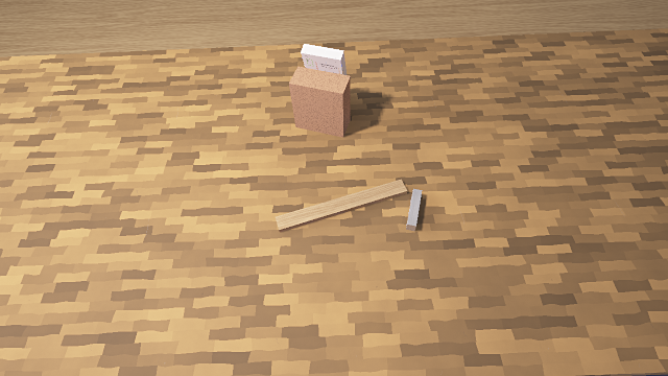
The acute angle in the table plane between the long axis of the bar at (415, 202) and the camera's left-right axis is 76°.
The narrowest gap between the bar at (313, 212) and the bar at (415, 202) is 0.8cm.
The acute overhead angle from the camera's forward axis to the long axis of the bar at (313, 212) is 74°.
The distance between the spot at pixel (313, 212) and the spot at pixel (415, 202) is 15.2cm.
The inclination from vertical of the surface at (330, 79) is 90°.
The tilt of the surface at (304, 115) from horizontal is 90°.
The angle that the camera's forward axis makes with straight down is 34°.
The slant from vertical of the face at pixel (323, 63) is 16°.
